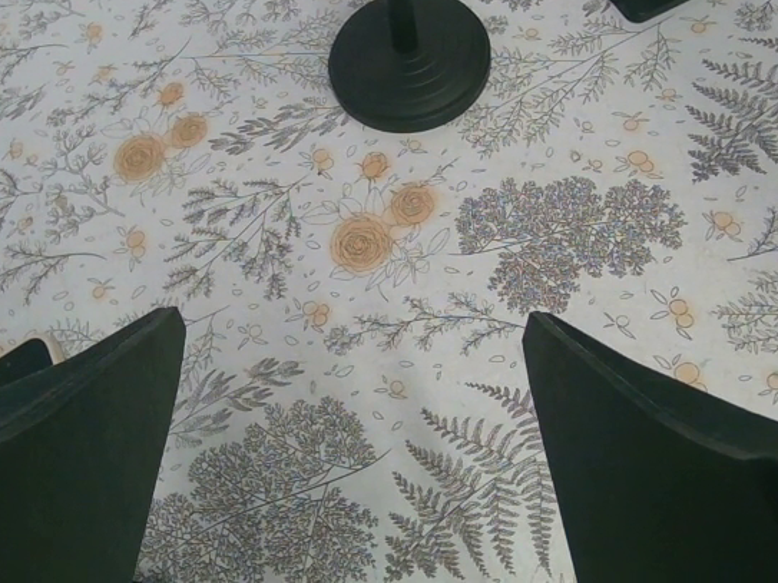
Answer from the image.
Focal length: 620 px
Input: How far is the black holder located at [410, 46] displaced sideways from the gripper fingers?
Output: Approximately 3.2 centimeters to the right.
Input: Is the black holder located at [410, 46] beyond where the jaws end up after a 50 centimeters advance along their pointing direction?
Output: No.
